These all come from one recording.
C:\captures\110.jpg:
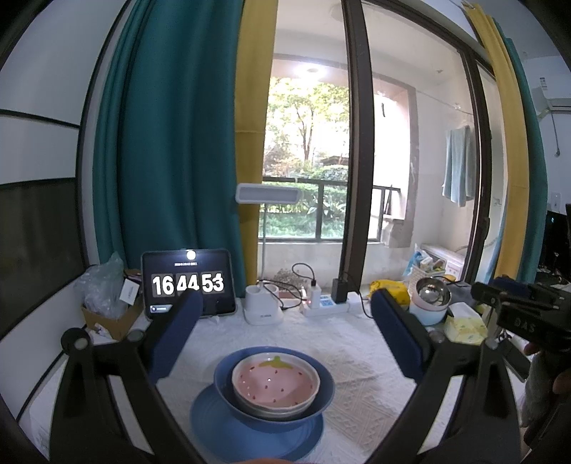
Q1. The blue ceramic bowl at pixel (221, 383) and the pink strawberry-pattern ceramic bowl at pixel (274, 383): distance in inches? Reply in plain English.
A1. It comes to 3.9 in.

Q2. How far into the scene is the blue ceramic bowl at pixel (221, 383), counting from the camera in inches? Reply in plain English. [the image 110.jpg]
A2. 9.0 in, roughly.

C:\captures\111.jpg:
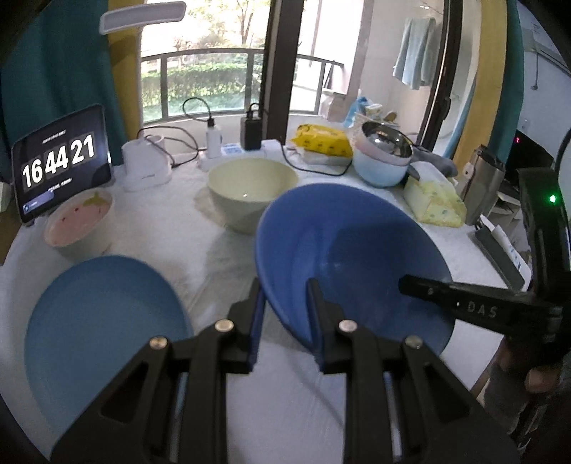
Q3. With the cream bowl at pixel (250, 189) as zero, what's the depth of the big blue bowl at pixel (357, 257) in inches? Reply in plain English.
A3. Roughly -4.4 in.

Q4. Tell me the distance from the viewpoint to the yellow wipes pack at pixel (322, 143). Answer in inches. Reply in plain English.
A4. Somewhere near 17.6 in.

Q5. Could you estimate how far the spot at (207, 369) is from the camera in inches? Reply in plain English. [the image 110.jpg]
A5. Roughly 13.7 in from the viewpoint.

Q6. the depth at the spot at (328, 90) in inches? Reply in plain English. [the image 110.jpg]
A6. It's about 40.4 in away.

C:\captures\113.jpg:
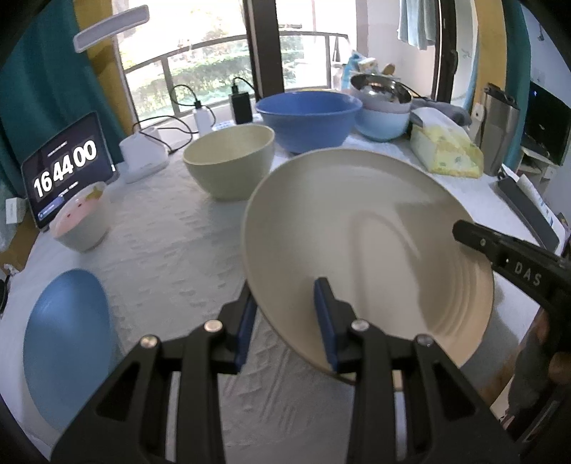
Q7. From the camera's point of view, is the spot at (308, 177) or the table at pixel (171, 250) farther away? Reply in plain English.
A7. I'd go with the table at pixel (171, 250).

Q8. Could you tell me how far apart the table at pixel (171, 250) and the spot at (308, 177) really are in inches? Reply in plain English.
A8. Just about 6.4 in.

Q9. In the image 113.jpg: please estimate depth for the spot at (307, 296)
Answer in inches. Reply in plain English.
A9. Roughly 5.0 in.

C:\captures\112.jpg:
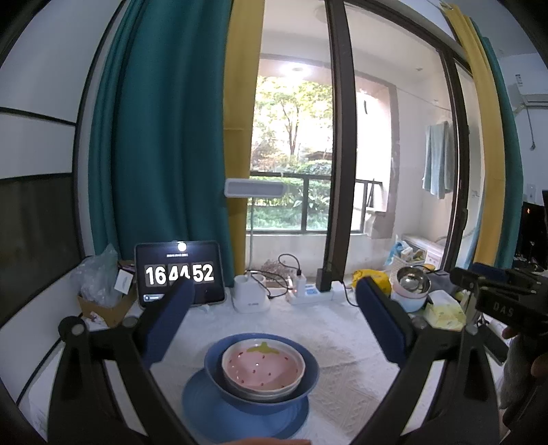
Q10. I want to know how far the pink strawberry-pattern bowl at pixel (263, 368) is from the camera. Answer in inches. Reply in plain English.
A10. 11.3 in, roughly.

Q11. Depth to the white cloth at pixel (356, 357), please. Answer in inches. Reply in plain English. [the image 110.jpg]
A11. I'd say 15.9 in.

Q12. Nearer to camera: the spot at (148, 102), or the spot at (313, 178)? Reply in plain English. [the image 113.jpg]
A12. Going with the spot at (313, 178).

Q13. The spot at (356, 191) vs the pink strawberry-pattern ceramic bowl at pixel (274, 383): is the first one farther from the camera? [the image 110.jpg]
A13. yes

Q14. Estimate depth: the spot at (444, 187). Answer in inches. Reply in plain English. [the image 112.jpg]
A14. About 54.1 in.

